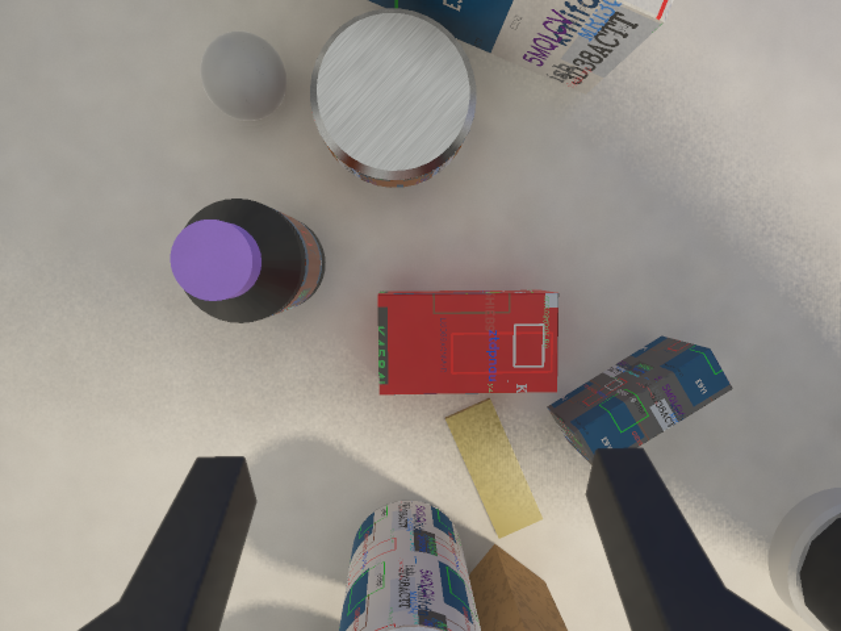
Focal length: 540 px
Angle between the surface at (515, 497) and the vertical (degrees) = 90
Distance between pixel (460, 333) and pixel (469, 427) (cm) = 7.0
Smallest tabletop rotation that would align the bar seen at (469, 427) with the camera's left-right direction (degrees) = 66
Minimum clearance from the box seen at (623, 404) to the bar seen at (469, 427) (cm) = 2.9
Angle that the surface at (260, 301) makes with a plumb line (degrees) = 32
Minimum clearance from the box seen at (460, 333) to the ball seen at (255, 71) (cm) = 11.0
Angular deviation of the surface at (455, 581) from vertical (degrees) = 0
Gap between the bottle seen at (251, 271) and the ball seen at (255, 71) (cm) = 4.8
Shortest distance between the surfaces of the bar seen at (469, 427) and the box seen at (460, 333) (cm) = 1.1
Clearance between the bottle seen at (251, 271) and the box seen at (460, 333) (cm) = 3.4
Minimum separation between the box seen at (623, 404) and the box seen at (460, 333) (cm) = 1.7
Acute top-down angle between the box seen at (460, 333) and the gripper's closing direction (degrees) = 1
